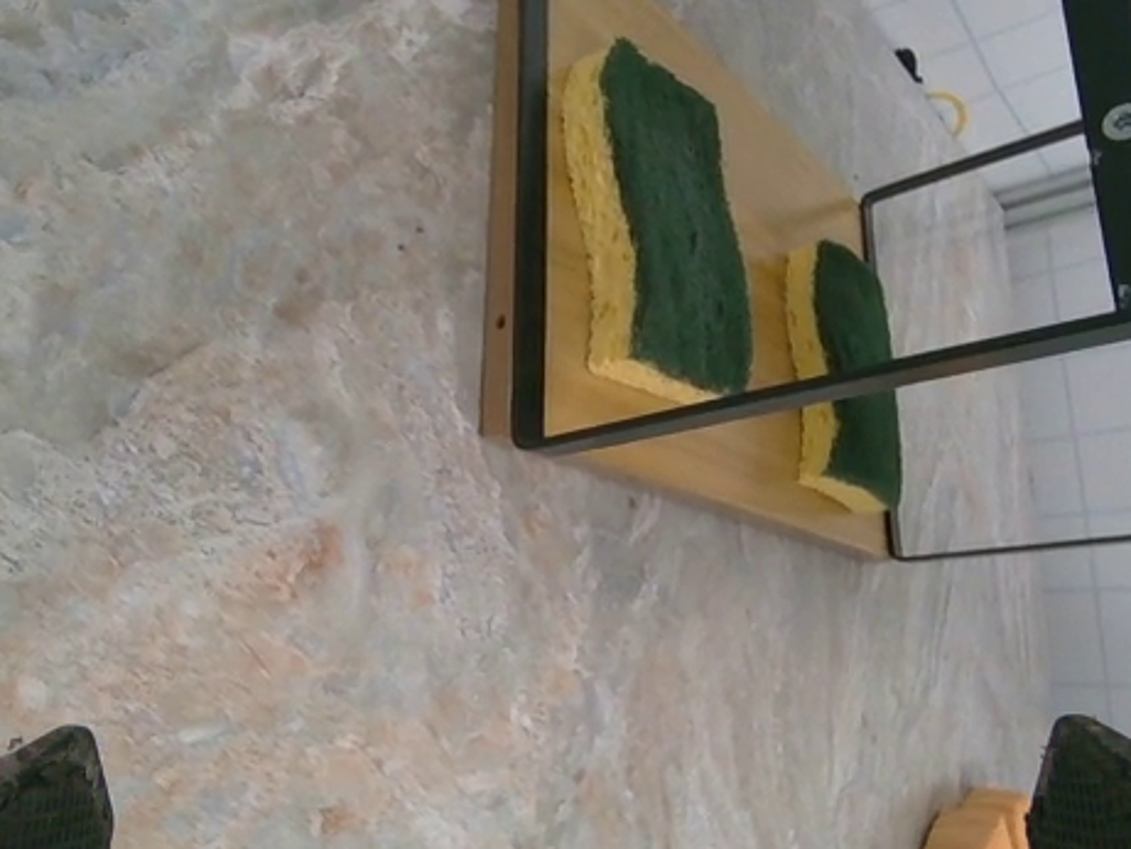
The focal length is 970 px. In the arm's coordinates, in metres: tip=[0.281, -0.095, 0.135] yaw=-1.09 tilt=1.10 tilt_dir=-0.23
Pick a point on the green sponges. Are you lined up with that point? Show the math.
Green sponges: at (673, 219)
Spot straight below the gripper: (11, 743)
Error right in the picture ≈ 0.170 m
Error up in the picture ≈ 0.159 m
Picture right, in the arm's axes = (cos(yaw), sin(yaw)) = (cos(-1.09), sin(-1.09)) = (0.462, -0.887)
Picture up, in the arm's axes = (-sin(yaw), cos(yaw)) = (0.887, 0.462)
Move = error right × picture right + error up × picture up = 0.170 × (0.462, -0.887) + 0.159 × (0.887, 0.462) = (0.220, -0.077) m
New position = tip + move = (0.281, -0.095) + (0.220, -0.077) = (0.501, -0.172) m
Length of the move = √(0.220² + (-0.077)²) = 0.233 m
Lined up (within 0.02 m)? 0.233 ≥ 0.02, so no
